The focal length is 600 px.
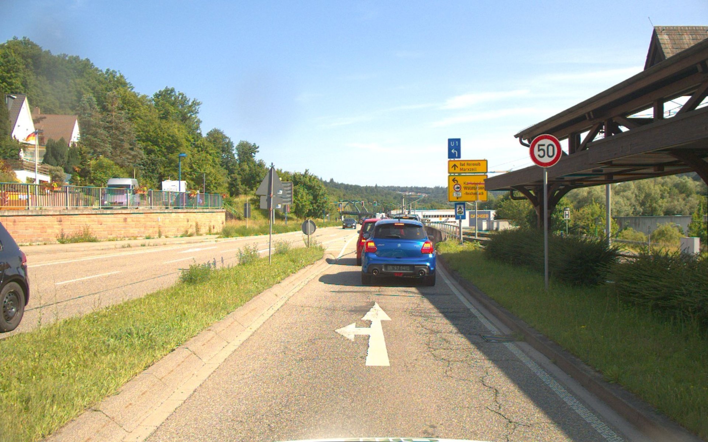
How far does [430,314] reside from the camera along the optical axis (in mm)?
9427

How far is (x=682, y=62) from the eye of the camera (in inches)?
452

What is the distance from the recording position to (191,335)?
6.63 metres

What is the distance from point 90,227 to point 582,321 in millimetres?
24807

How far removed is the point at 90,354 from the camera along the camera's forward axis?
5631 mm

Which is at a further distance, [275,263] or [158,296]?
[275,263]

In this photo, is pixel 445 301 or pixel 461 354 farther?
pixel 445 301

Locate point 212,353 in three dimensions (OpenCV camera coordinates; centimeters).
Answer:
(-157, 139, 636)

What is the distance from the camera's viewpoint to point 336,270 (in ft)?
54.9

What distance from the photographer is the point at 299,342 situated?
23.3ft

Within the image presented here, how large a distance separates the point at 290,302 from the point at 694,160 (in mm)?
7759

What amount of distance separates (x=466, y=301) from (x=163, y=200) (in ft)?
89.9

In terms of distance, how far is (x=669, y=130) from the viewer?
9593 millimetres

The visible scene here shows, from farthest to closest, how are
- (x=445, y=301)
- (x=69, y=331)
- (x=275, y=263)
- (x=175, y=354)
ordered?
(x=275, y=263) > (x=445, y=301) > (x=69, y=331) > (x=175, y=354)

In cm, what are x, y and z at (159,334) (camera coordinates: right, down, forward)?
(-206, 115, 613)

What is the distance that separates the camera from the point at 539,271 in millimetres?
13517

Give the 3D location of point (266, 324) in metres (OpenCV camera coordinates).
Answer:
(-1.29, 1.42, 8.26)

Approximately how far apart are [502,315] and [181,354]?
17.6ft

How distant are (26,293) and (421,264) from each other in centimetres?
796

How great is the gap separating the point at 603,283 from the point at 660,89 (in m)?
5.55

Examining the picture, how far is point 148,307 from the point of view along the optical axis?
7674mm

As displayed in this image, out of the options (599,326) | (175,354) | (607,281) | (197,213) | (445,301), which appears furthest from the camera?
(197,213)

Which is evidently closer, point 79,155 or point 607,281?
point 607,281
